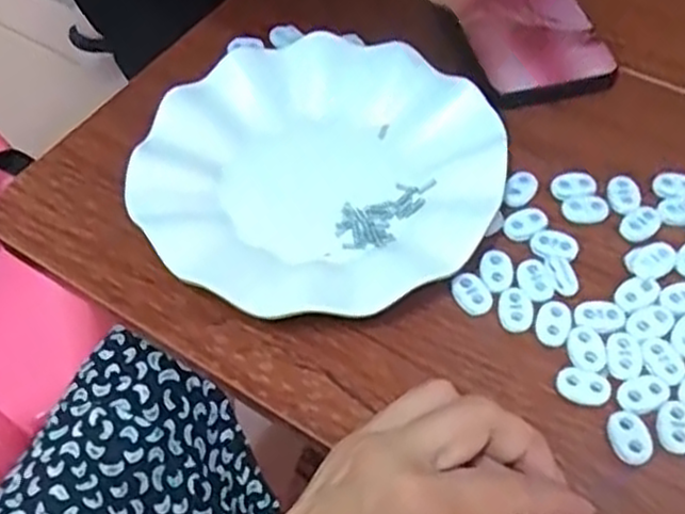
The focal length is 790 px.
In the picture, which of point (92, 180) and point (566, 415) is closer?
point (566, 415)

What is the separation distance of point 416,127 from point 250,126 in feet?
0.308

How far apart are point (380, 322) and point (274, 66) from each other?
0.586 feet

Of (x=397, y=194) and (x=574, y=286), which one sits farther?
(x=397, y=194)

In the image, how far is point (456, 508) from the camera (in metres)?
0.277

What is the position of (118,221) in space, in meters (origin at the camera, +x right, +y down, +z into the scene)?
(-0.117, -0.019, 0.408)

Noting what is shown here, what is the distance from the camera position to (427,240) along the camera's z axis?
391mm

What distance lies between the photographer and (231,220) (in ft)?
1.349

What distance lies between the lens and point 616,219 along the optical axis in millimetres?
401

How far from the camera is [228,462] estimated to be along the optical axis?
52.3 cm

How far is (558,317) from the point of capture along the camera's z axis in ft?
1.201

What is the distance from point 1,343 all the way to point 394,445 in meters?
0.484

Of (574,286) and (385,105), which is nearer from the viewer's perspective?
(574,286)

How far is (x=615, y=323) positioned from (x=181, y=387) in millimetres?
267

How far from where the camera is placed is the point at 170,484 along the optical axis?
0.483 m

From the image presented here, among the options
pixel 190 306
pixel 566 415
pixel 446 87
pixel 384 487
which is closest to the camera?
pixel 384 487

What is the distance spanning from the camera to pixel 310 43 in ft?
1.534

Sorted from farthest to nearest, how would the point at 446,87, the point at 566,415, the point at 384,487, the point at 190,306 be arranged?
1. the point at 446,87
2. the point at 190,306
3. the point at 566,415
4. the point at 384,487

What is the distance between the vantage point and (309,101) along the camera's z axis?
1.494ft

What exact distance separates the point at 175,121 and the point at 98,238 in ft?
0.260

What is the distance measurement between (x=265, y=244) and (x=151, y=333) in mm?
72

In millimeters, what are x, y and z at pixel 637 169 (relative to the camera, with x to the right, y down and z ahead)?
(162, -48, 434)

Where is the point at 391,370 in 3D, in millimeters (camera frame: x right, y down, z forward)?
(23, 53, 366)
